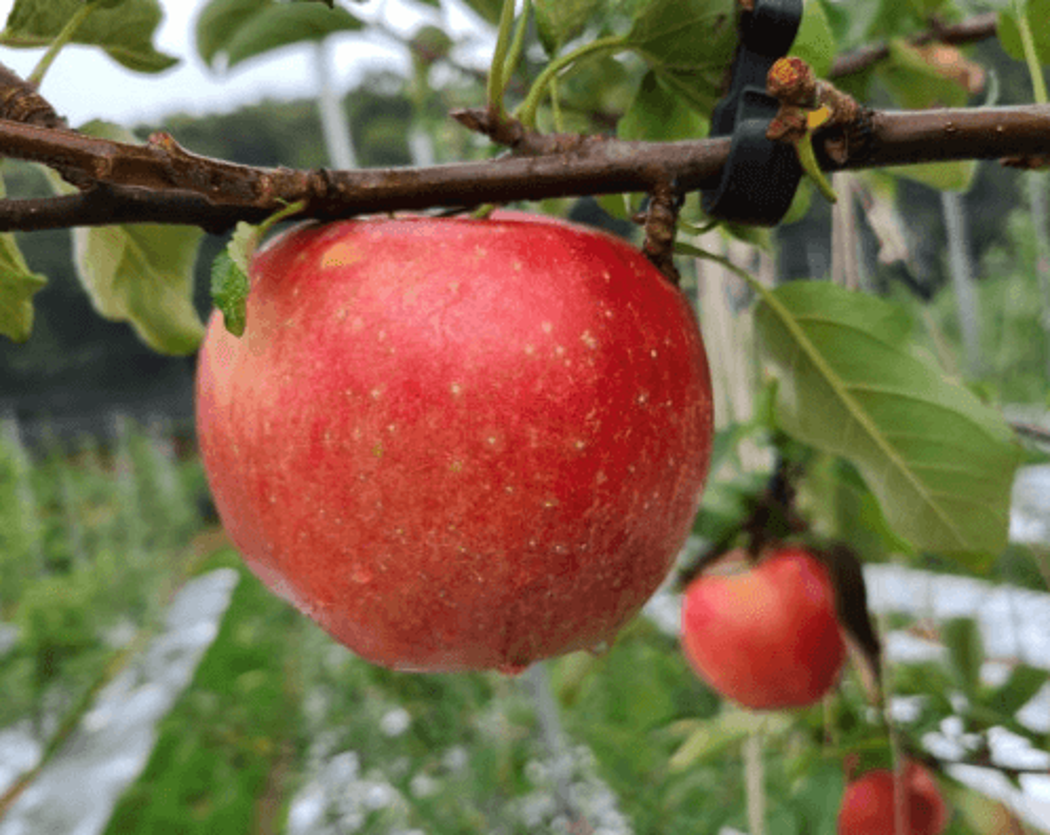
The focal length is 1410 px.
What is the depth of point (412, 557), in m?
0.228
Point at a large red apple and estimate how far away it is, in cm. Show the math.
Location: (458, 433)
Endpoints: (197, 408), (707, 462)
Span in pixels = √((707 − 197)² + (462 − 408)²) = 513 px
Real span ≈ 8.4 cm
Depth = focal length × real span ÷ span in pixels = 1410 × 8.4 ÷ 513 = 23.1 cm
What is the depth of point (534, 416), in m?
0.226
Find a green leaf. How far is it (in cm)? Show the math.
Location: (890, 418)
Endpoints: (772, 292), (1004, 545)
Span in pixels = √((1004 − 772)² + (545 − 292)²) = 343 px
Real span ≈ 6.9 cm
Depth = focal length × real span ÷ span in pixels = 1410 × 6.9 ÷ 343 = 28.4 cm
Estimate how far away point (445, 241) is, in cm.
23.4
